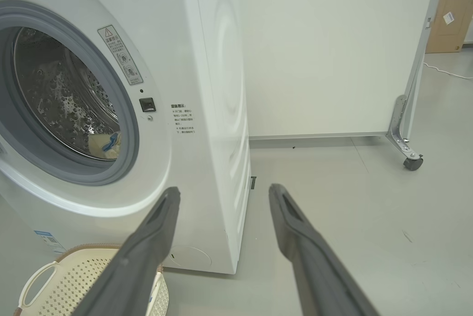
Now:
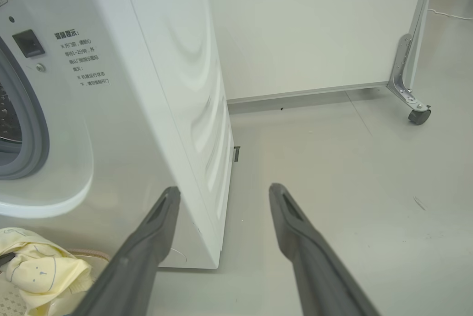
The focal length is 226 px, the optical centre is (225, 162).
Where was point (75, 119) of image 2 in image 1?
[160, 149]
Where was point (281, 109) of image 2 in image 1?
[293, 147]
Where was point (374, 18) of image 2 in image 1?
[374, 81]
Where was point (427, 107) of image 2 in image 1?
[420, 156]
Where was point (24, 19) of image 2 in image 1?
[150, 91]
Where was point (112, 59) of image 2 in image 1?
[200, 121]
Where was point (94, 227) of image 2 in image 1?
hidden
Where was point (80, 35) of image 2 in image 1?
[186, 107]
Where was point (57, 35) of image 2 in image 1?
[172, 105]
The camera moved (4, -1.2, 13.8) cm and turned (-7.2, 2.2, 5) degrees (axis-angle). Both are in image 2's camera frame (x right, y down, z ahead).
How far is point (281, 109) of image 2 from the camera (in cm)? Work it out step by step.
In image 1: (293, 147)
Lens distortion: small
With the camera's turn undone = (293, 147) rotated by (7.2, -2.2, -5) degrees = (282, 113)
Disparity in y = 113 - 109 = 4 px, too small to triangulate
Estimated depth: about 94.8 cm
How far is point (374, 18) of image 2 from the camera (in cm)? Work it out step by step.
In image 1: (374, 81)
Lens distortion: too large to triangulate
Estimated depth: about 68.1 cm
